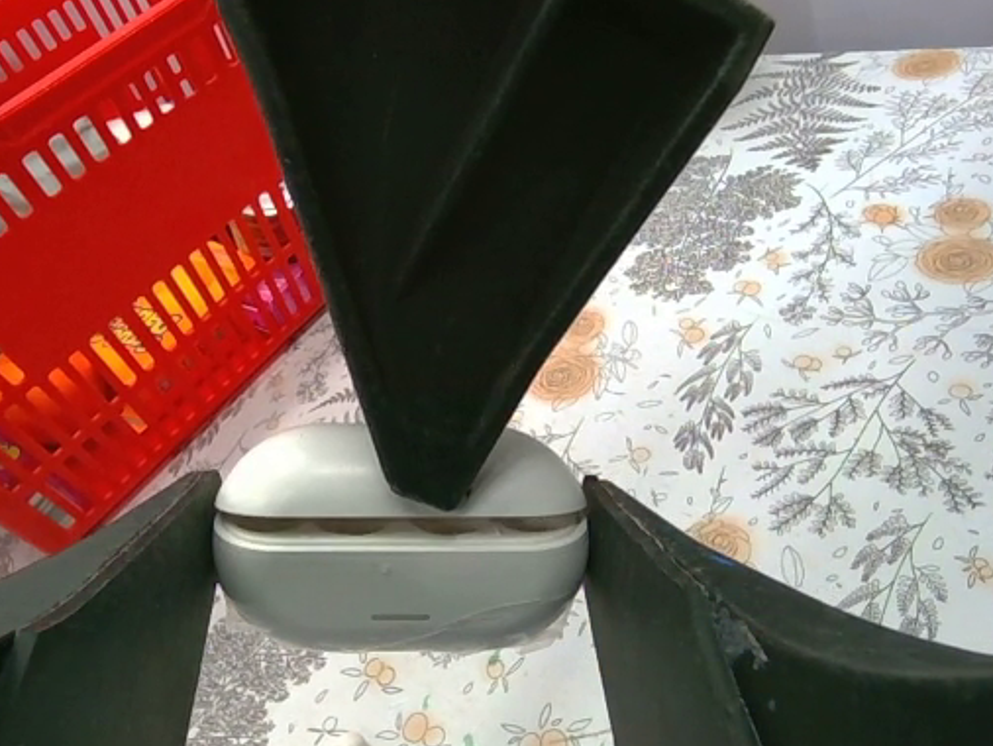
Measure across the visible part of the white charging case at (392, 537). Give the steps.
Actual size ≈ 6.3 cm
Edges: (214, 537), (585, 537)
Size in pixels = 585 - 214 = 371 px
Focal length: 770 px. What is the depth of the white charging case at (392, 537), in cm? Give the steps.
Distance = focal length * actual size / size in pixels = 770 * 6.3 / 371 = 13.1 cm
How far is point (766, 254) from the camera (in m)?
0.462
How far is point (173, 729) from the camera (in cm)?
11.8
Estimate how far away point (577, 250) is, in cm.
10.5
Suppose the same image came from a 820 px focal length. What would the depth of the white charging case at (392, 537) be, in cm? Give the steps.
Distance = focal length * actual size / size in pixels = 820 * 6.3 / 371 = 13.9 cm
